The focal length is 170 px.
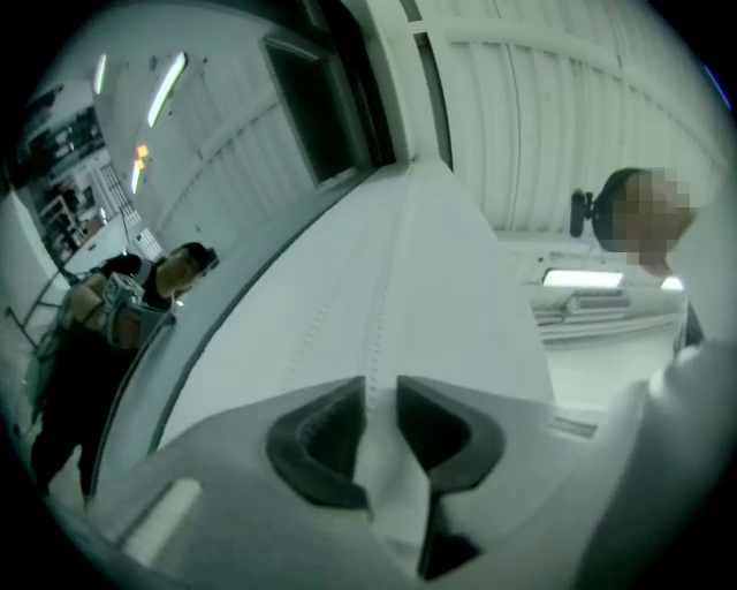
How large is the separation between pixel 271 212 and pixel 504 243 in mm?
2406

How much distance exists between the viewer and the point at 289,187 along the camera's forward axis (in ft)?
4.861

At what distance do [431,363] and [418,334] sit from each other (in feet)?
0.077

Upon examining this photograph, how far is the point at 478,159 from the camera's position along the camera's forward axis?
0.956 metres

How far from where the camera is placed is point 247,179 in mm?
1443

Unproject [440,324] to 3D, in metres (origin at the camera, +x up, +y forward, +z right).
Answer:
(-0.025, 0.128, 0.053)

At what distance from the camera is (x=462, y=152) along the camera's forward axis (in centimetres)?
84.2

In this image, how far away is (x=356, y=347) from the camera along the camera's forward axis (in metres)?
0.131

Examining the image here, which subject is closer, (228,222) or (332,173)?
(332,173)

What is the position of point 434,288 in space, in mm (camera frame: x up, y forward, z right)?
(3, 146, 54)

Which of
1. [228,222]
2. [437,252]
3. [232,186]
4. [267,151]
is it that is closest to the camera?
[437,252]

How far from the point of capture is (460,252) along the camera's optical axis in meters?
0.164

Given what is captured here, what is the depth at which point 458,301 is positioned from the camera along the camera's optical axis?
13.6cm

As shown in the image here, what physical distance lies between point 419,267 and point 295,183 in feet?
6.027

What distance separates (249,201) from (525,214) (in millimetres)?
2843

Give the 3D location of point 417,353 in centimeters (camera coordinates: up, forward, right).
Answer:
(-4.4, 12.0, 3.3)

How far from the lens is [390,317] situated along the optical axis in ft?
0.457

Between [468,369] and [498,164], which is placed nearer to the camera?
[468,369]

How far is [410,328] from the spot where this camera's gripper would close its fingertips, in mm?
39

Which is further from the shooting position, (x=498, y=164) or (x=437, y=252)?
(x=498, y=164)

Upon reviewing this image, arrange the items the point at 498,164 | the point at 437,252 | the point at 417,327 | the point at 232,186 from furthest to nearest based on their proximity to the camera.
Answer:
the point at 232,186 > the point at 498,164 > the point at 437,252 > the point at 417,327

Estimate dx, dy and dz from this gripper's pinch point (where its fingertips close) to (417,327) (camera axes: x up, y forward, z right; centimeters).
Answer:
(2.6, 2.1, 2.7)

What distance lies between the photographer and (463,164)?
897mm

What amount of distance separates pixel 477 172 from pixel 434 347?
1.501m

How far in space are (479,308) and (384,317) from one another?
7.9cm

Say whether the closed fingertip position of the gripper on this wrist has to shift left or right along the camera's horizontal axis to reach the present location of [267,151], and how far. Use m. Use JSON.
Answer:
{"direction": "left", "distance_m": 1.002}
